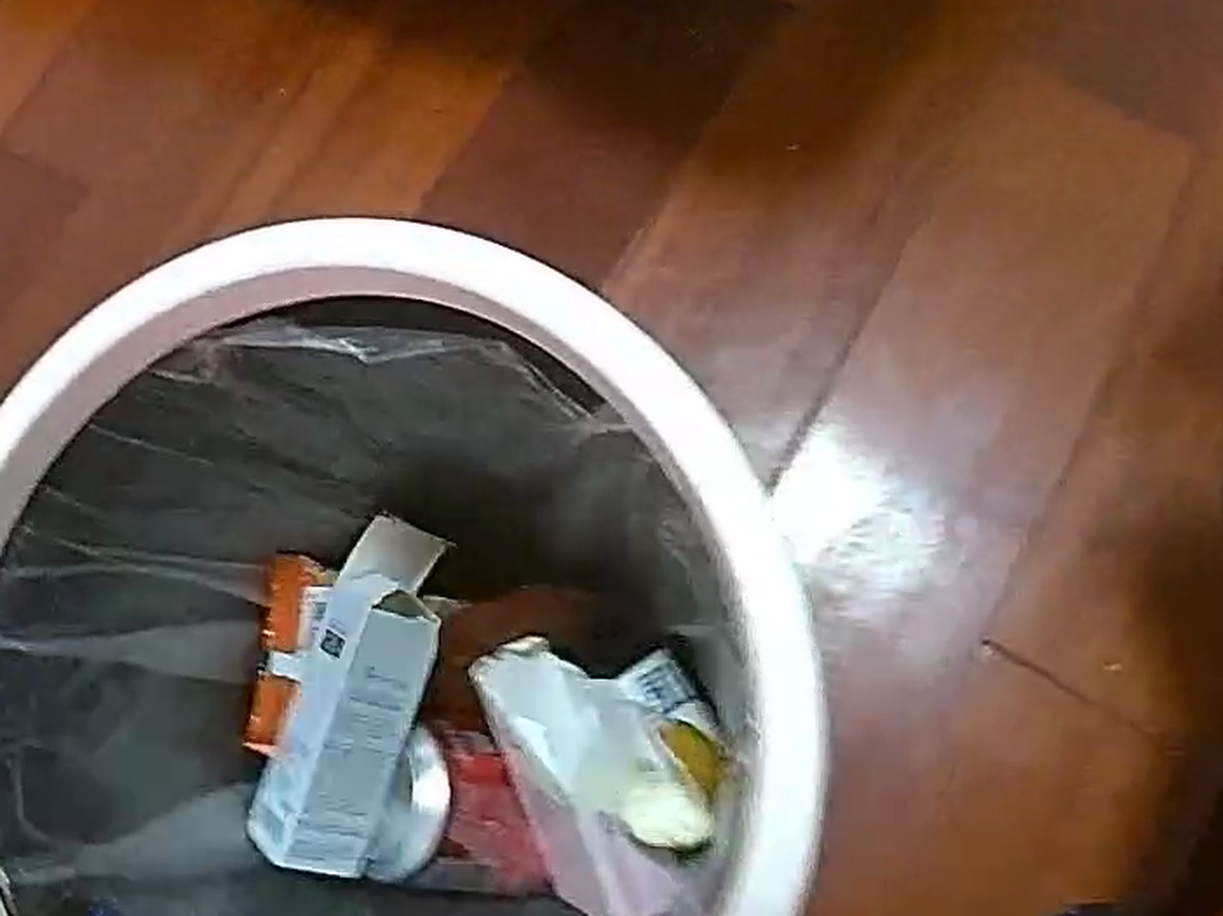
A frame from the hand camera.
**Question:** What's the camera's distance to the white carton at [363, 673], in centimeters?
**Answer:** Around 37.3cm

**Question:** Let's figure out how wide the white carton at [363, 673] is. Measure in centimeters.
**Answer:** Around 4.5cm

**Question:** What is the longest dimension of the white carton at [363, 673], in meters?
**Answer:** Around 0.130m

